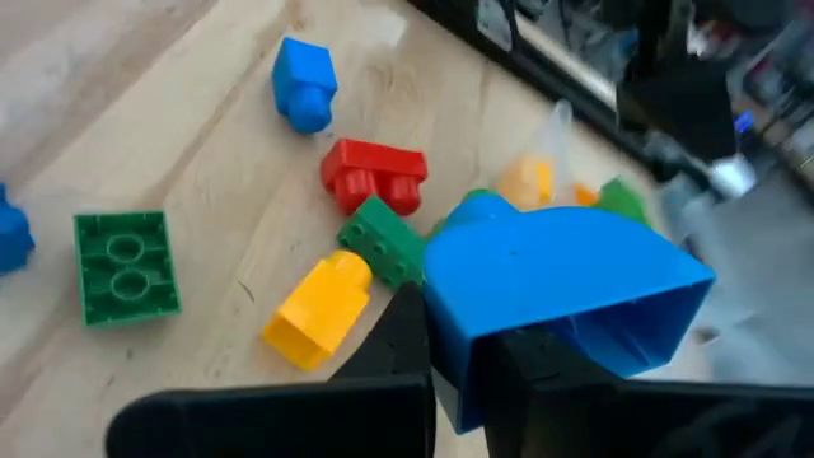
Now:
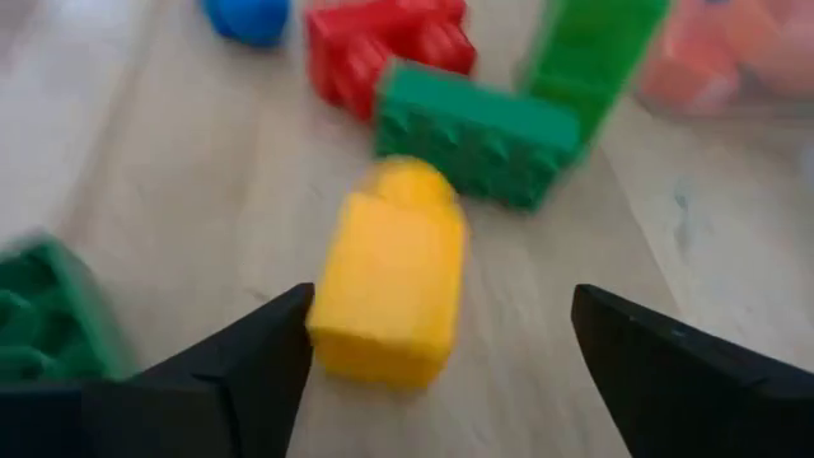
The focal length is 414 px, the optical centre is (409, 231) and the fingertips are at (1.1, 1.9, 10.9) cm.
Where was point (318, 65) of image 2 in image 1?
[331, 168]
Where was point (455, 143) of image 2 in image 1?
[383, 252]
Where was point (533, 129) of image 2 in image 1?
[423, 264]
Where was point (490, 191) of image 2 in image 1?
[390, 282]
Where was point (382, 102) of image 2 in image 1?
[355, 216]
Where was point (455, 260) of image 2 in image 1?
[356, 313]
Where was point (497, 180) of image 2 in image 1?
[396, 279]
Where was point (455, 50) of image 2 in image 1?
[409, 199]
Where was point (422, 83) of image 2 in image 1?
[381, 216]
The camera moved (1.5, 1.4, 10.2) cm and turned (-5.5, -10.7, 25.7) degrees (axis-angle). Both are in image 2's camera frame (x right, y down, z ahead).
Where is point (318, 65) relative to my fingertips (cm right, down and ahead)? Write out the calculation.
In image 1: (331, 168)
Lens distortion: small
Corrected for the turn = (331, 168) rotated by (5.5, 10.7, -25.7) degrees = (378, 153)
Disparity in y = 153 - 65 = 88 px
Pixels from centre = 153 - 231 = -78 px
Depth = (focal length * move down - pixels from centre * move ahead) / disparity = (414 * 1.4 - (-78) * 10.2) / 88 = (579.6 - (-795.6)) / 88 = 1375.2 / 88 = 15.6 cm
Right of the camera = (x - centre x) * depth / focal length = (318 - 409) * 15.6 / 414 = -3.4 cm
Down from the camera = (y - centre y) * depth / focal length = (65 - 231) * 15.6 / 414 = -6.3 cm
Offset = (right, down, depth) - fingertips = (-3.4, -6.3, 15.6) - (1.1, 1.9, 10.9) = (-4.5, -8.2, 4.7) cm
Between the fingers? no
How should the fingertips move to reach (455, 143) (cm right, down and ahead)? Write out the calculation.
In image 1: (383, 252)
Lens distortion: small
Corrected for the turn = (383, 252) rotated by (5.5, 10.7, -25.7) degrees = (461, 206)
Disparity in y = 206 - 143 = 63 px
Pixels from centre = 206 - 231 = -25 px
Depth = (focal length * move down - pixels from centre * move ahead) / disparity = (414 * 1.4 - (-25) * 10.2) / 63 = (579.6 - (-255)) / 63 = 834.6 / 63 = 13.2 cm
Right of the camera = (x - centre x) * depth / focal length = (455 - 409) * 13.2 / 414 = 1.5 cm
Down from the camera = (y - centre y) * depth / focal length = (143 - 231) * 13.2 / 414 = -2.8 cm
Offset = (right, down, depth) - fingertips = (1.5, -2.8, 13.2) - (1.1, 1.9, 10.9) = (0.4, -4.7, 2.3) cm
Between the fingers? no
